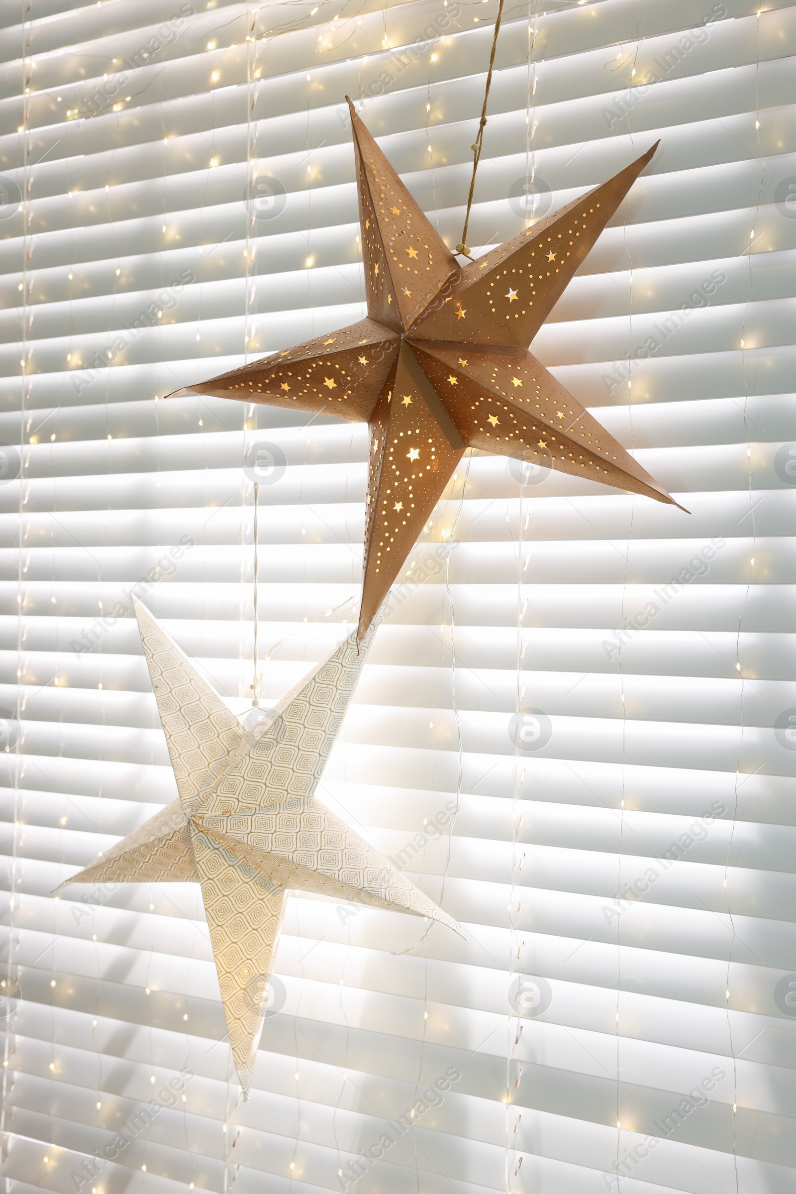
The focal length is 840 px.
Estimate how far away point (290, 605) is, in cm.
96.9
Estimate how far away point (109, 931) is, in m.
1.030
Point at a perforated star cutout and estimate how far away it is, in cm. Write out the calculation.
Position in the image: (437, 368)
Endpoints: (360, 635), (656, 144)
Span in pixels = √((656 - 360)² + (635 - 144)²) = 573 px
Actual span ≈ 50.0 cm
Distance = focal length · actual span / span in pixels = 840 · 50.0 / 573 = 73.3 cm
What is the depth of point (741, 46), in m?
0.805
